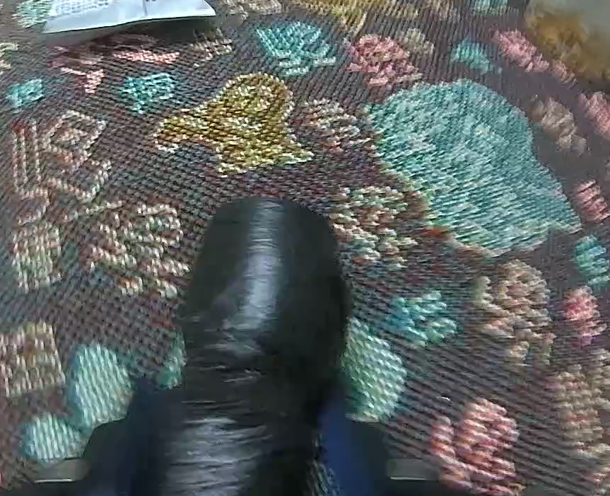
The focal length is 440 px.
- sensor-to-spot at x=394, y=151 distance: 7 inches
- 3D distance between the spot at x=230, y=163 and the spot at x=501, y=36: 8 inches
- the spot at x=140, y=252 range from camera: 5 inches
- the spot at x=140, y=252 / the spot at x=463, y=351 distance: 4 inches
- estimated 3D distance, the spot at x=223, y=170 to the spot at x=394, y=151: 3 inches
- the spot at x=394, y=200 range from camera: 6 inches
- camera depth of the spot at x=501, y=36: 9 inches
